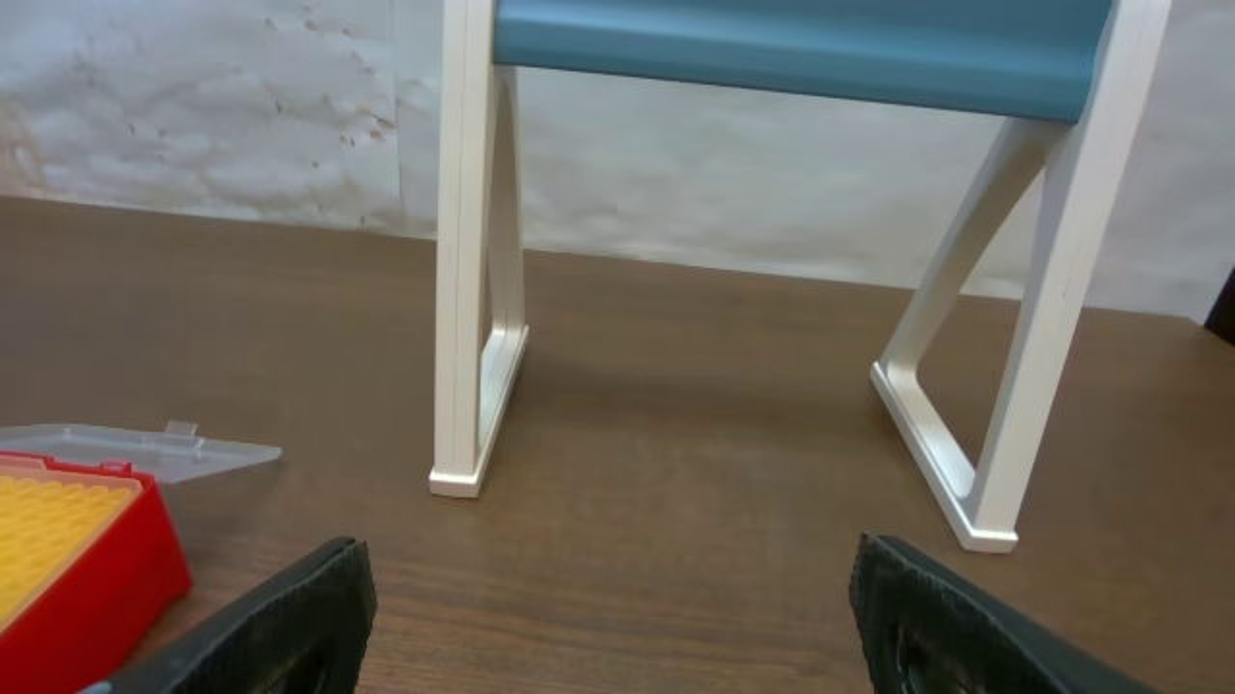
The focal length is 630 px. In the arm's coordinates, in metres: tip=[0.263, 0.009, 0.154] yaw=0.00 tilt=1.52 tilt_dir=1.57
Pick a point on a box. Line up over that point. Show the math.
Box: at (76, 542)
Where the gripper would land: below the picture
Gap right in the picture ≈ -0.186 m
Gap up in the picture ≈ 0.083 m
Picture right, in the arm's axes = (cos(yaw), sin(yaw)) = (cos(0.00), sin(0.00)) = (1.000, 0.000)
Picture up, in the arm's axes = (-sin(yaw), cos(yaw)) = (0.000, 1.000)
Move = gap right · picture right + gap up · picture up = -0.186 · (1.000, 0.000) + 0.083 · (0.000, 1.000) = (-0.186, 0.083) m
New position = tip + move = (0.263, 0.009) + (-0.186, 0.083) = (0.077, 0.092) m
Distance to move = √((-0.186)² + 0.083²) = 0.204 m
Lined up to begin with (within 0.02 m)? 0.204 ≥ 0.02, so no
